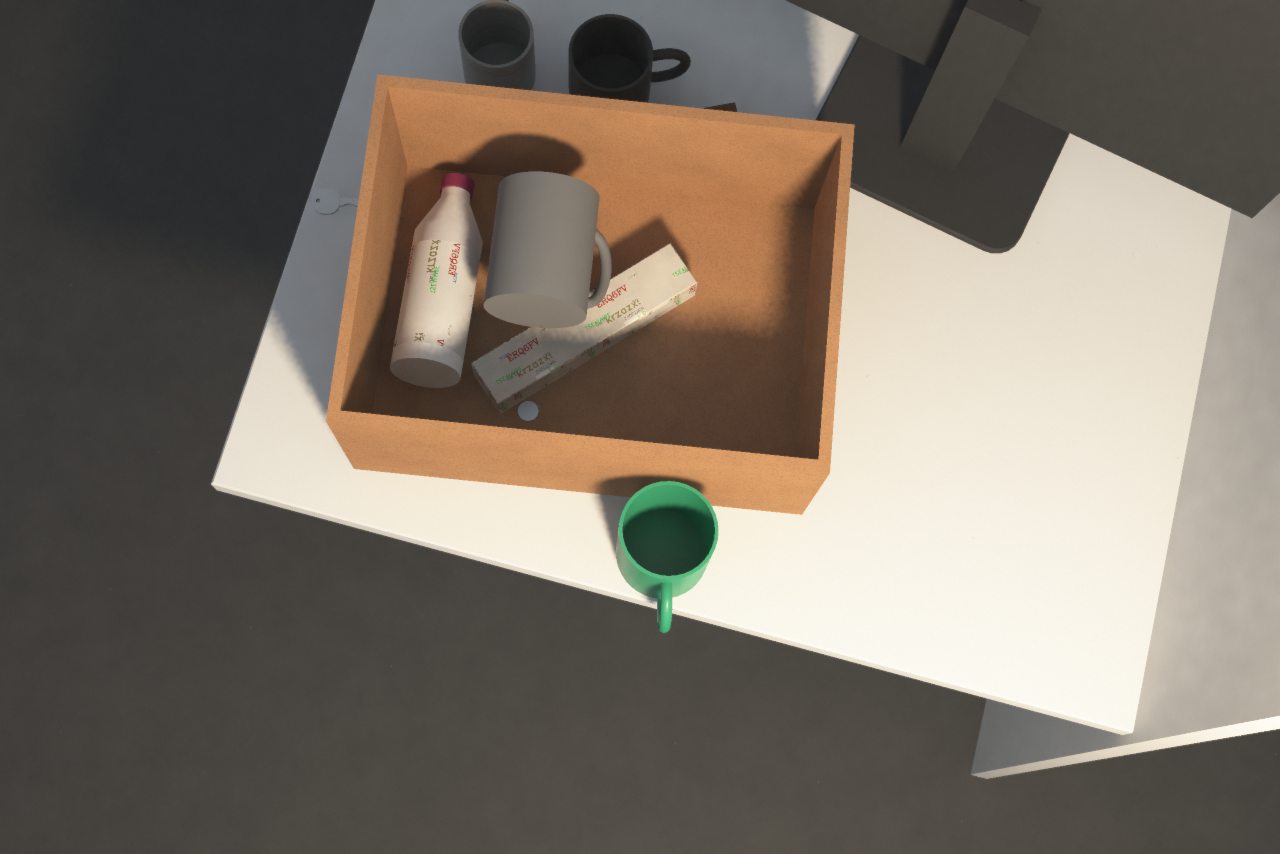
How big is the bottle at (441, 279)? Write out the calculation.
Physical size ≈ 19.9 cm
Edges: (422, 386), (460, 174)
Size in the image = √((460 − 422)² + (386 − 174)²) = 215 px
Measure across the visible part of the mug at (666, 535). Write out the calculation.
Physical size ≈ 9.9 cm
Edges: (634, 588), (695, 489)
Size in the image = √((695 − 634)² + (588 − 489)²) = 116 px
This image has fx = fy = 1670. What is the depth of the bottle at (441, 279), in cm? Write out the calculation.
Distance = focal length × physical size / size in the image = 1670 × 19.9 / 215 = 154.6 cm
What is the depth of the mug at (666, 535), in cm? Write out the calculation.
Distance = focal length × physical size / size in the image = 1670 × 9.9 / 116 = 142.5 cm
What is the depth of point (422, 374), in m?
1.453
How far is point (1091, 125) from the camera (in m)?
1.424
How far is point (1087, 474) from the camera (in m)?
1.503
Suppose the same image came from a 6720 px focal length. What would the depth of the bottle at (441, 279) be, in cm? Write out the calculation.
Distance = focal length × physical size / size in the image = 6720 × 19.9 / 215 = 622.0 cm
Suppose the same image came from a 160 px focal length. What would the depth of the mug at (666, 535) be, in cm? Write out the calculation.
Distance = focal length × physical size / size in the image = 160 × 9.9 / 116 = 13.7 cm
